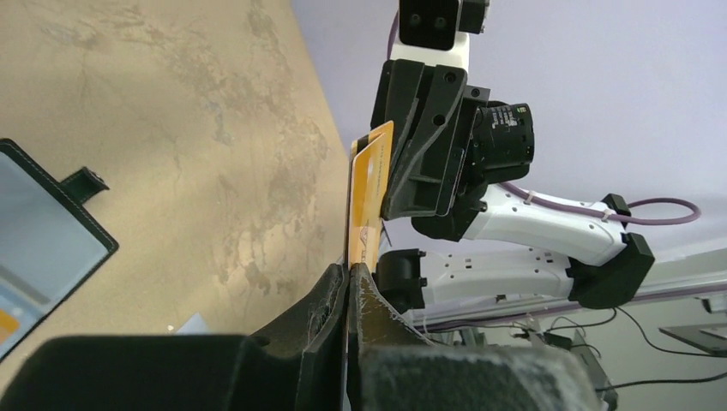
Of the spot at pixel (x=290, y=272) and the spot at pixel (x=247, y=295), the one sitting further away is the spot at pixel (x=290, y=272).
The depth of the spot at pixel (x=322, y=50) is 74.6 centimetres.
Taking depth into account, the spot at pixel (x=637, y=186) and the spot at pixel (x=129, y=219) are 80.5 centimetres apart.
In this image, the depth of the spot at pixel (x=637, y=186) is roughly 68.7 centimetres.
The camera is separated from the spot at pixel (x=129, y=219) by 31.4 centimetres.
A string stretched from the spot at pixel (x=290, y=272) to the spot at pixel (x=247, y=295) would measure 9.0 centimetres.
